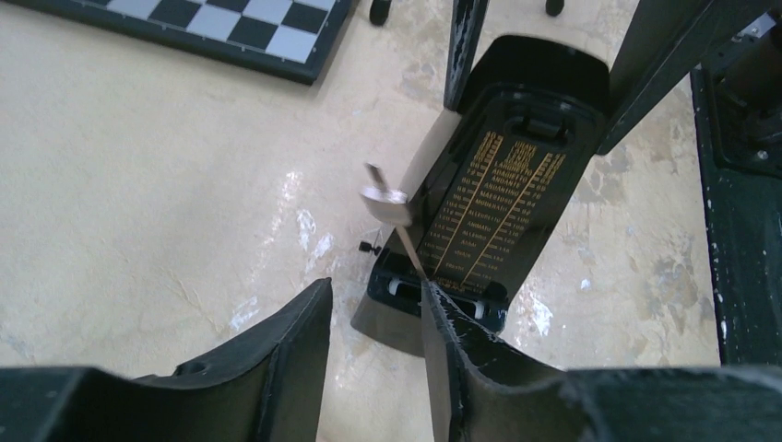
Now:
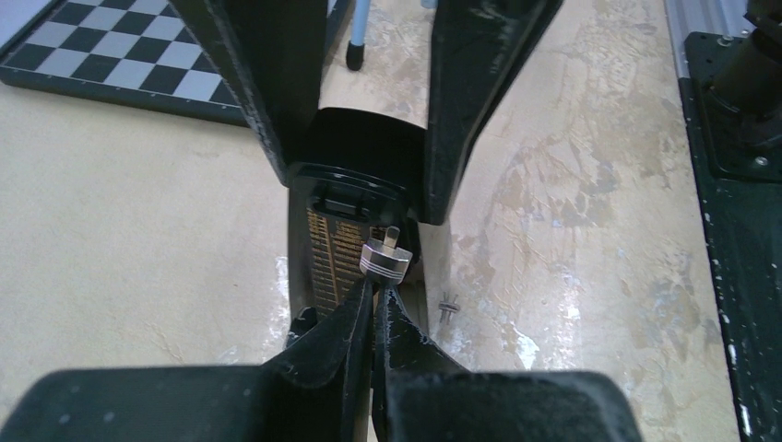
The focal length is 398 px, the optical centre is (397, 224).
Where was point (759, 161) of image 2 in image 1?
[760, 155]
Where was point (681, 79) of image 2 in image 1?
[692, 70]
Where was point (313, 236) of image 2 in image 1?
moved
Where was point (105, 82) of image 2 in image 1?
[108, 7]
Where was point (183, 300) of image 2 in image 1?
[200, 247]
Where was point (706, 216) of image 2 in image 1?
[708, 203]
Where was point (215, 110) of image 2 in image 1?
[233, 52]
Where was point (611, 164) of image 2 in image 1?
[625, 146]
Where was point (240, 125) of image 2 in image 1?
[258, 70]
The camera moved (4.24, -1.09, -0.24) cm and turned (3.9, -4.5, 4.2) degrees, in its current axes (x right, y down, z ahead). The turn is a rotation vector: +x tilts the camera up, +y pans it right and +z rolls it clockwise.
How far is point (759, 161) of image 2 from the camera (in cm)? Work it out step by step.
Match in image 1: (760, 155)
Lens distortion: small
Corrected for the turn = (760, 155) rotated by (-3.9, 4.5, -4.2) degrees = (811, 149)
Parallax in x = 811 - 759 = 52 px
Pixels from centre = 811 - 397 = 414 px
Depth = (focal length × move right - pixels from centre × move ahead) / parallax = (398 × 4.24 - 414 × (-0.24)) / 52 = (1687.52 - (-99.36)) / 52 = 1786.88 / 52 = 34.4 cm
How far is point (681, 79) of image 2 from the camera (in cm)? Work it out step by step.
Match in image 1: (692, 70)
Lens distortion: small
Corrected for the turn = (692, 70) rotated by (-3.9, 4.5, -4.2) degrees = (723, 69)
Parallax in x = 723 - 681 = 42 px
Pixels from centre = 723 - 397 = 326 px
Depth = (focal length × move right - pixels from centre × move ahead) / parallax = (398 × 4.24 - 326 × (-0.24)) / 42 = (1687.52 - (-78.24)) / 42 = 1765.76 / 42 = 42.0 cm
